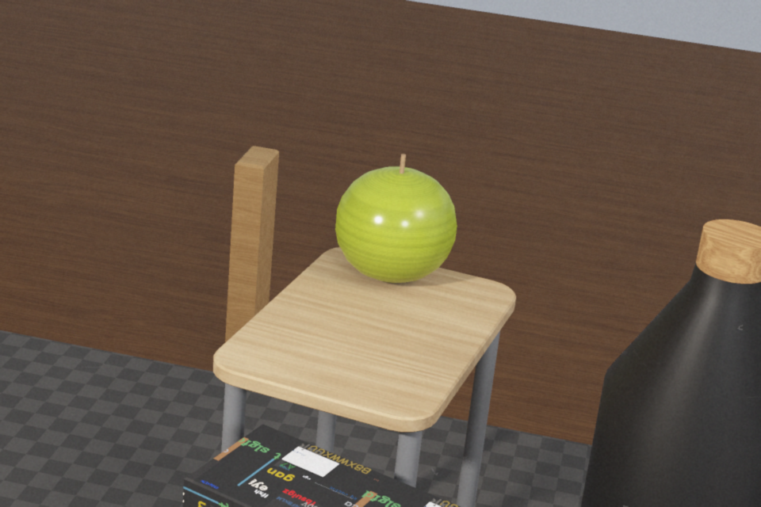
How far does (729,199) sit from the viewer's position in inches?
134.48

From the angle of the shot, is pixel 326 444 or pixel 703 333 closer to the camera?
pixel 703 333

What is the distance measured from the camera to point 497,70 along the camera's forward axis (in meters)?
4.223

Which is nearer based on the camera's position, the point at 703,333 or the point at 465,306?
the point at 703,333

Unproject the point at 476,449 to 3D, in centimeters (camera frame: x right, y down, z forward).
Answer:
(5.4, 11.1, 79.5)

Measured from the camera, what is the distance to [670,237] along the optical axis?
3162 mm

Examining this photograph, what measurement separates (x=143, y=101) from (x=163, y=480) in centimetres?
283.1

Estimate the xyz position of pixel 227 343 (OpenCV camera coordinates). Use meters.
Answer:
(-0.074, 0.044, 0.682)

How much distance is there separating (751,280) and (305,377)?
208mm

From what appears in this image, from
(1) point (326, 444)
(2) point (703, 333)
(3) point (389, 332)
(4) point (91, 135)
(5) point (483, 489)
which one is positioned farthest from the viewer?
(4) point (91, 135)

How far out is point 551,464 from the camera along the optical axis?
0.992 meters

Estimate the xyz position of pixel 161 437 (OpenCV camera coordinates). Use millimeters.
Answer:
(-152, 128, 977)

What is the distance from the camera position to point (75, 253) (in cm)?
279.8

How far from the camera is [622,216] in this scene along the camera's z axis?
3.248 m

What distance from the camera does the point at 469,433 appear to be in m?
0.793

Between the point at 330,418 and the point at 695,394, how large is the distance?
290 millimetres

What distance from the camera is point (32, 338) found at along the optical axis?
1087mm

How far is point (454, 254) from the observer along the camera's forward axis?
2.964 meters

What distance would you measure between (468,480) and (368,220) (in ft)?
0.571

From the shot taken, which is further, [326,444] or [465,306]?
[326,444]

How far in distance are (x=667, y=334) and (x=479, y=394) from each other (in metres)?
0.199

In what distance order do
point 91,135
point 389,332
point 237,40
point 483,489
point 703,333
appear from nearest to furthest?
point 703,333
point 389,332
point 483,489
point 91,135
point 237,40

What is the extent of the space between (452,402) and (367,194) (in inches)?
66.89
